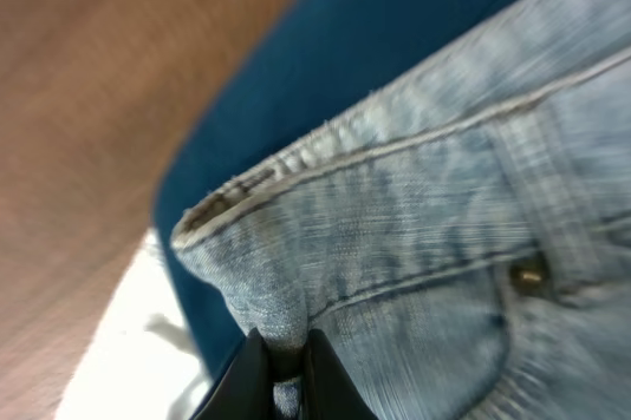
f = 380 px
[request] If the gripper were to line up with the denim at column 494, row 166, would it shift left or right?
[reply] Right for the denim at column 494, row 166.
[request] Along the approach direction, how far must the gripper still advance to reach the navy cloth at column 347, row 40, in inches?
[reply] 3in forward.
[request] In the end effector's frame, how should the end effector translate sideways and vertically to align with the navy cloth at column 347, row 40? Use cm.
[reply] It's 2cm to the right and 7cm up in the gripper's frame.
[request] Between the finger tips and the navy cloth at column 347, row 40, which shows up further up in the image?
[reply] The navy cloth at column 347, row 40 is further up in the image.
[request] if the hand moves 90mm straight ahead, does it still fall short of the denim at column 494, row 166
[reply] no
